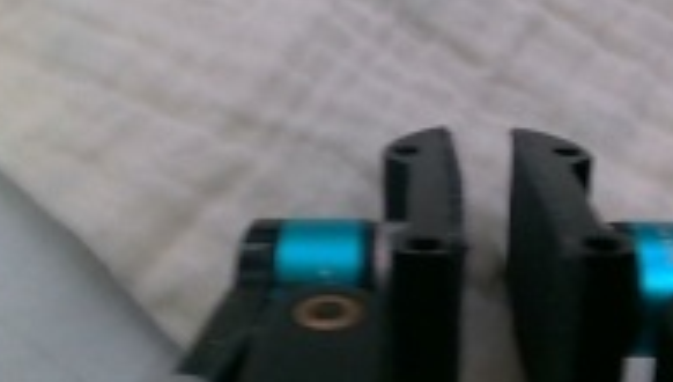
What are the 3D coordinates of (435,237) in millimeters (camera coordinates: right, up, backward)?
(10, -5, -75)

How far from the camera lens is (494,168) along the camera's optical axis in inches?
3.98

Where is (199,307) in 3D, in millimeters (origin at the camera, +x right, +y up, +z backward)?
(-17, -14, -97)

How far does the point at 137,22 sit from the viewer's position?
0.418ft

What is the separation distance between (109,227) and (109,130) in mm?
16

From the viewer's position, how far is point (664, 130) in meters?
0.12

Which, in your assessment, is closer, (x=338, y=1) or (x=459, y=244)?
(x=459, y=244)

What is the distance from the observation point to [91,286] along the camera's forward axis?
106 mm

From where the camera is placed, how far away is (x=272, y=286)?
79 millimetres

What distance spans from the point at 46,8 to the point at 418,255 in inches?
3.38

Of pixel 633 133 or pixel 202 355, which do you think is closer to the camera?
pixel 202 355

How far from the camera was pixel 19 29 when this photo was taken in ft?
0.41

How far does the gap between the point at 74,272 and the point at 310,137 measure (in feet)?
0.12

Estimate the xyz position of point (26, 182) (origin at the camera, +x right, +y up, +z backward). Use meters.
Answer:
(-0.045, 0.001, -0.113)

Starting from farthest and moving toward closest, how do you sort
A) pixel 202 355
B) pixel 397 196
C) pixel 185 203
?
1. pixel 185 203
2. pixel 397 196
3. pixel 202 355

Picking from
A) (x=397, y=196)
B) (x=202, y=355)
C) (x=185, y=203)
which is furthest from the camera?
(x=185, y=203)

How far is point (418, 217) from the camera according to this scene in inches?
3.11

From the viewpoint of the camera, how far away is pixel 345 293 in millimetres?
72

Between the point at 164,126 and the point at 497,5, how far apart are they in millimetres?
62

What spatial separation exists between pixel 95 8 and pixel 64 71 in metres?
0.01

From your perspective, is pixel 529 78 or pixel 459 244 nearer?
pixel 459 244

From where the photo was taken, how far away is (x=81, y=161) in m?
0.12

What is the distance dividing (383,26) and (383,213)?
48mm
